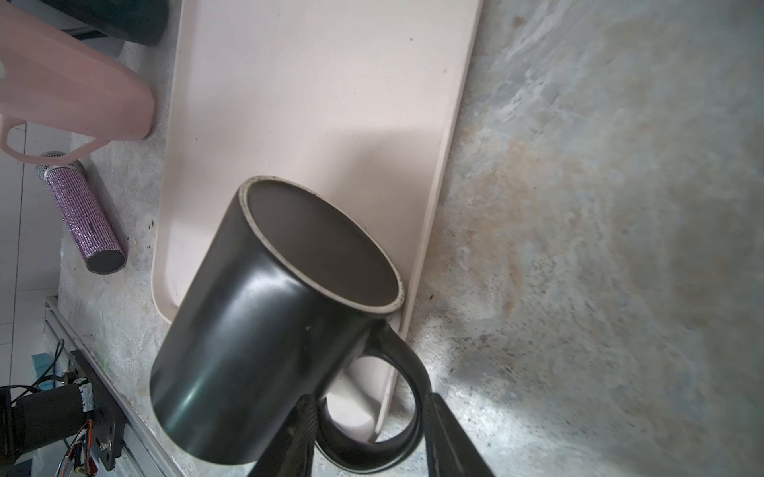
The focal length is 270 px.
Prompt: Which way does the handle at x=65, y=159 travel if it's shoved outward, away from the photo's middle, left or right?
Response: left

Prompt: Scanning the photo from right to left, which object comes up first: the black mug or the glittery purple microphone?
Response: the black mug

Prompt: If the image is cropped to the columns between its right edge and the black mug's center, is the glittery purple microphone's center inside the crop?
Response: no

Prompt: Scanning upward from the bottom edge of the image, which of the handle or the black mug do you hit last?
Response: the handle

